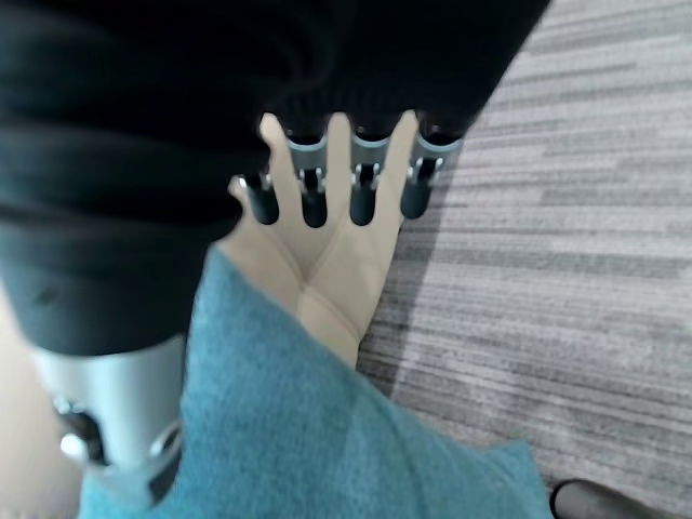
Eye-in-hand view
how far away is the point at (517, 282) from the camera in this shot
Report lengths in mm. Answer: Approximately 450 millimetres.
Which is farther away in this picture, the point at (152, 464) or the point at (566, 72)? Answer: the point at (566, 72)
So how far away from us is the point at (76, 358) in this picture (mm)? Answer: Approximately 55 millimetres.
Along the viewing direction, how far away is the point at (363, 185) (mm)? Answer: The point at (363, 185) sits about 163 millimetres away.
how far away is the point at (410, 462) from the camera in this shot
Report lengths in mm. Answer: Estimated at 140 millimetres.
